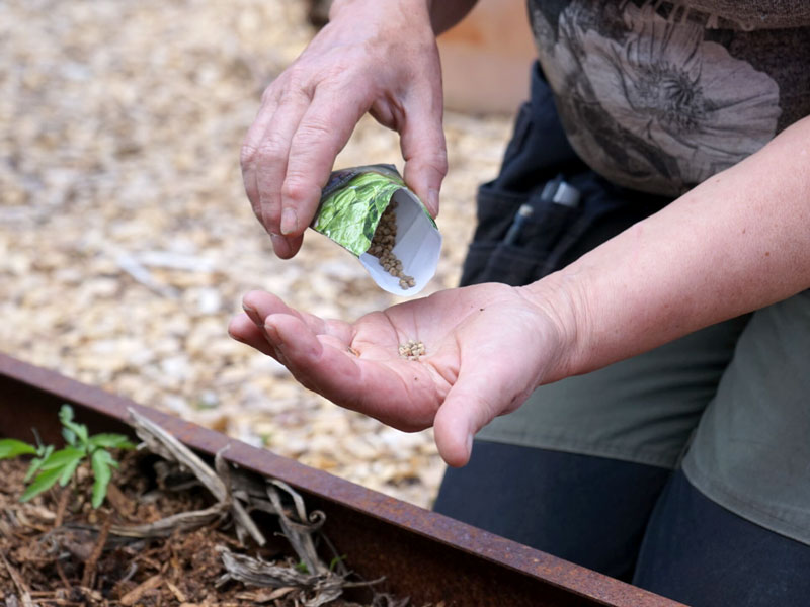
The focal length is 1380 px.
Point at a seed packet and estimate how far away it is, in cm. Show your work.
Location: (363, 220)
Edge pixels: (332, 173), (428, 280)
Apparent size = sqrt((428 - 332)**2 + (280 - 173)**2) = 144 px
Actual size ~ 7.0 cm
Depth = focal length * actual size / apparent size = 1380 * 7.0 / 144 = 67.1 cm
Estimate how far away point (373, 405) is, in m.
0.57
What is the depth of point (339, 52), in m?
0.68
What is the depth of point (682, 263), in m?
0.61
